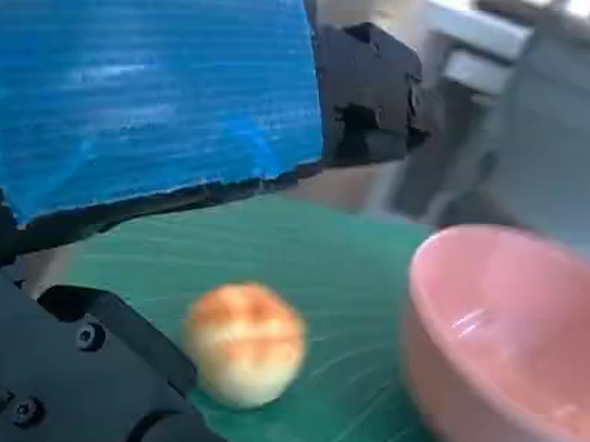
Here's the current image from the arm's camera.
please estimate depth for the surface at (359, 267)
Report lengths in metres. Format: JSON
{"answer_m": 0.497}
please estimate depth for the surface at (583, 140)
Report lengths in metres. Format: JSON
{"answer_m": 1.065}
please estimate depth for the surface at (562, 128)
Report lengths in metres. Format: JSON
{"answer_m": 1.059}
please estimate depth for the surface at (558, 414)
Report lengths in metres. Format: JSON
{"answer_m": 0.393}
